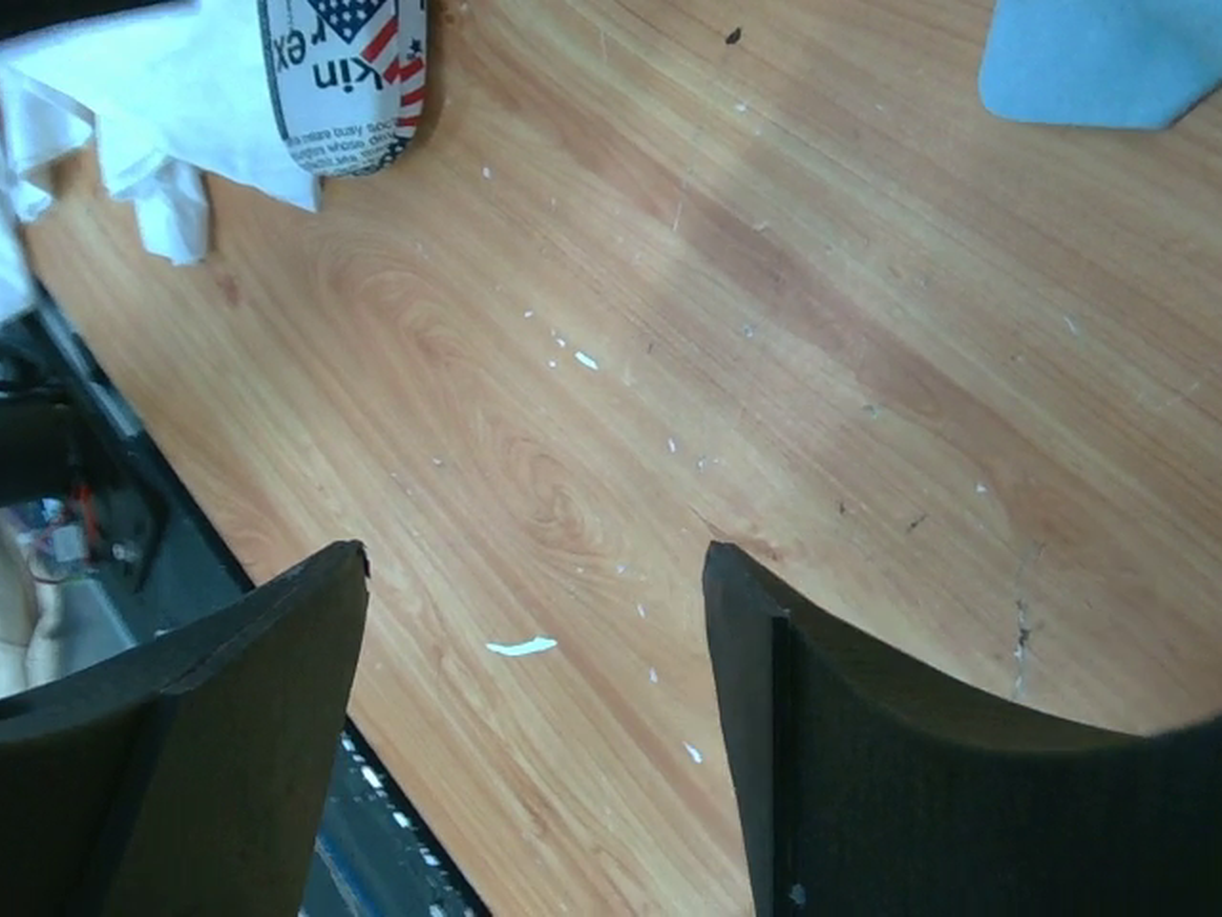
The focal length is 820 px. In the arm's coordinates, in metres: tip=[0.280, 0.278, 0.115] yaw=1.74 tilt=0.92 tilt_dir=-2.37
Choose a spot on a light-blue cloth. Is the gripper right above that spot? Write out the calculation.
Light-blue cloth: pixel (1093, 62)
Going straight down, the gripper lands at: (754, 482)
Gap right in the picture ≈ 0.073 m
Gap up in the picture ≈ 0.094 m
Picture right, in the arm's axes = (cos(yaw), sin(yaw)) = (cos(1.74), sin(1.74)) = (-0.168, 0.986)
Picture up, in the arm's axes = (-sin(yaw), cos(yaw)) = (-0.986, -0.168)
Move = gap right × picture right + gap up × picture up = 0.073 × (-0.168, 0.986) + 0.094 × (-0.986, -0.168) = (-0.105, 0.056) m
Goal = tip + move = (0.280, 0.278) + (-0.105, 0.056) = (0.175, 0.334) m
Distance to move = √((-0.105)² + 0.056²) = 0.119 m
Lined up (within 0.02 m)? 0.119 ≥ 0.02, so no
